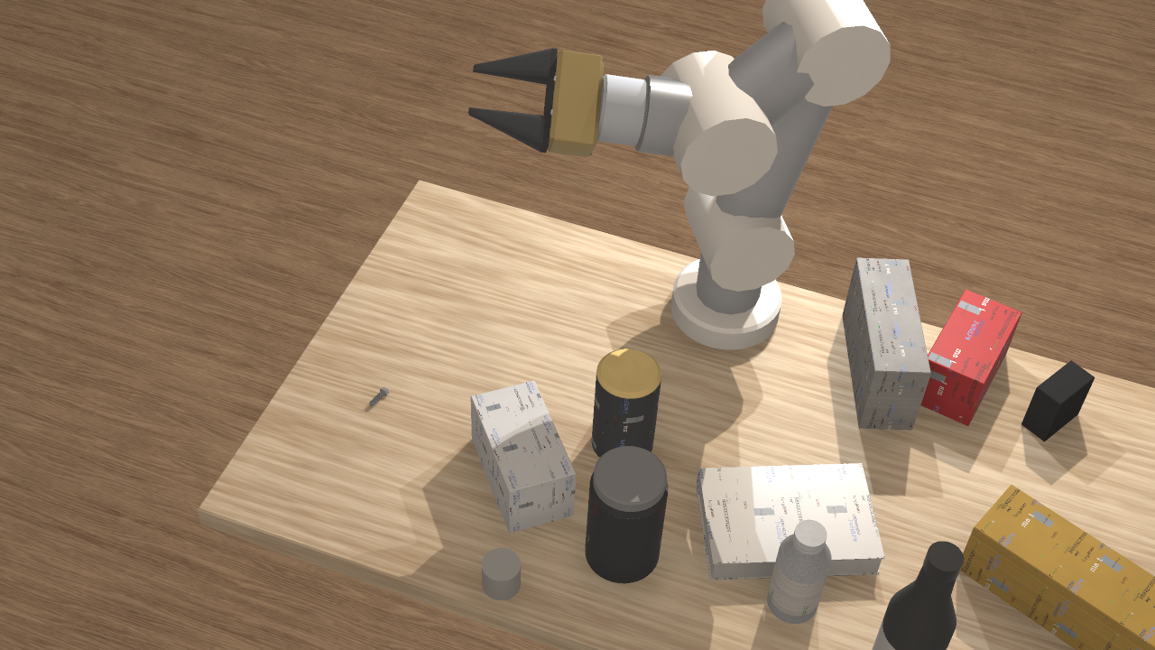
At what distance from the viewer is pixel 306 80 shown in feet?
9.878

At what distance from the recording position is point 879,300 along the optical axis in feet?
5.228

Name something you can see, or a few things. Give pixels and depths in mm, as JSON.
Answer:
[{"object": "cylinder", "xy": [501, 573], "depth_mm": 1413}, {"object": "can", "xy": [625, 401], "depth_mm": 1463}]

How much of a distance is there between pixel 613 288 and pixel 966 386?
0.421m

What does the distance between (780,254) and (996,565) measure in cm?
39.3

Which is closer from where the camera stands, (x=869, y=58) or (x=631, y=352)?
(x=869, y=58)

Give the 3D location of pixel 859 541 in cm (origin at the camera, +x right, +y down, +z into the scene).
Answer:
(28.1, 21.5, 146.0)

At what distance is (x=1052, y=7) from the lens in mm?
3283

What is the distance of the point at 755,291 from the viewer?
1644 millimetres

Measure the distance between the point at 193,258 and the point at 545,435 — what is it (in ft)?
4.488

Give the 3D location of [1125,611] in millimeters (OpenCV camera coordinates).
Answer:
(511, 267, 1364)

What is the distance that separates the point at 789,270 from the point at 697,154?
1.356 meters

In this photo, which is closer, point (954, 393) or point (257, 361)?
point (954, 393)

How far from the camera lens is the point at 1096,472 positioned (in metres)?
1.567

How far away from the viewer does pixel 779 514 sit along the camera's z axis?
147.9cm

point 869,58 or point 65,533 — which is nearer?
point 869,58

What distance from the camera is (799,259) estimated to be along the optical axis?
271.1 centimetres

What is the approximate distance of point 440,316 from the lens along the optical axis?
1.684 meters
